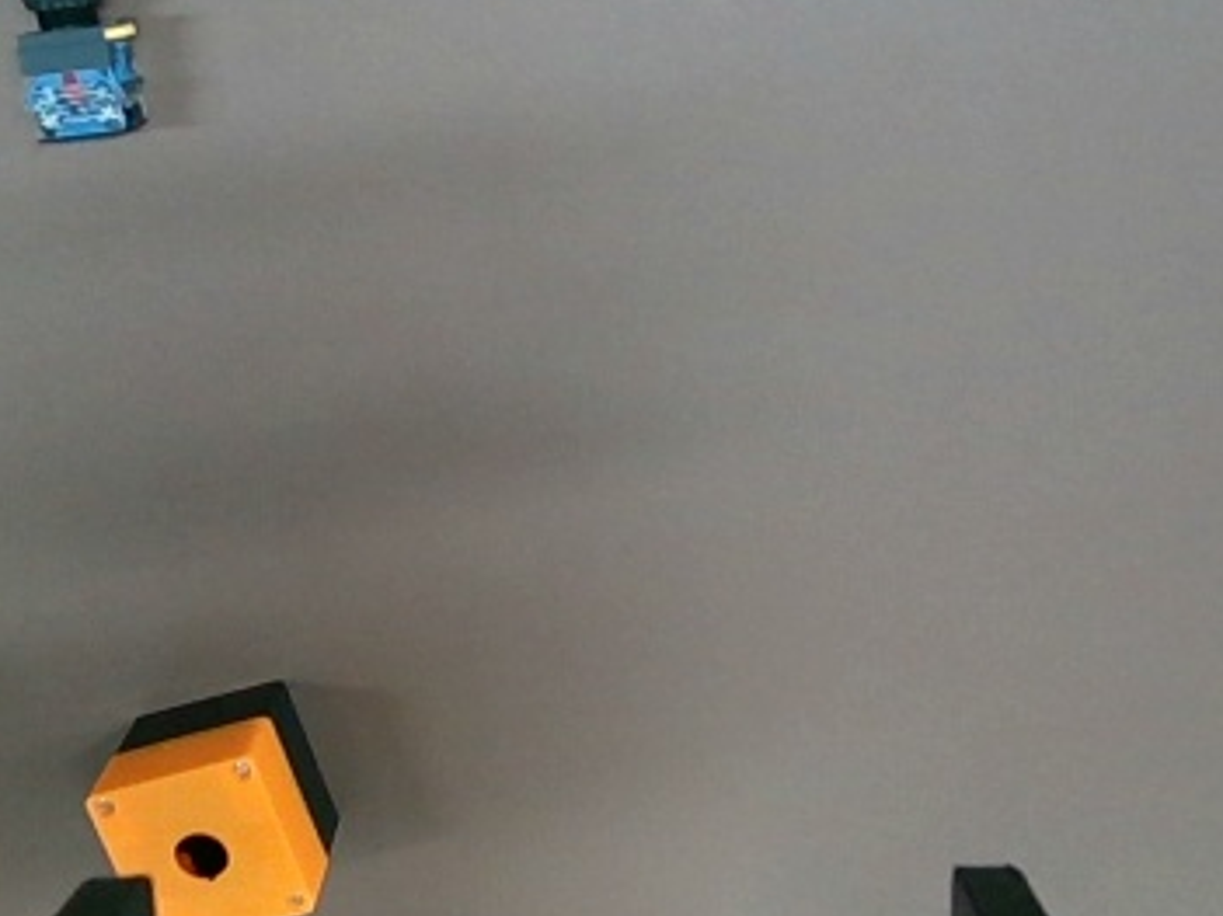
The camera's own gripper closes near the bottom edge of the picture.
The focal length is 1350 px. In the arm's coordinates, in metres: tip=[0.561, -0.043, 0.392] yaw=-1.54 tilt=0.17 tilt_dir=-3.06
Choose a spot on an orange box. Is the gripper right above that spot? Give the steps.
Orange box: at (207, 806)
Where the gripper would land: (600, 273)
Error right in the picture ~ -0.162 m
Error up in the picture ~ -0.205 m
Picture right, in the arm's axes = (cos(yaw), sin(yaw)) = (cos(-1.54), sin(-1.54)) = (0.031, -1.000)
Picture up, in the arm's axes = (-sin(yaw), cos(yaw)) = (1.000, 0.031)
Move = error right * picture right + error up * picture up = -0.162 * (0.031, -1.000) + (-0.205) * (1.000, 0.031) = (-0.210, 0.156) m
New position = tip + move = (0.561, -0.043) + (-0.210, 0.156) = (0.351, 0.113) m
Distance to move = sqrt((-0.210)**2 + 0.156**2) = 0.262 m
Lined up (within 0.02 m)? 0.262 >= 0.02, so no
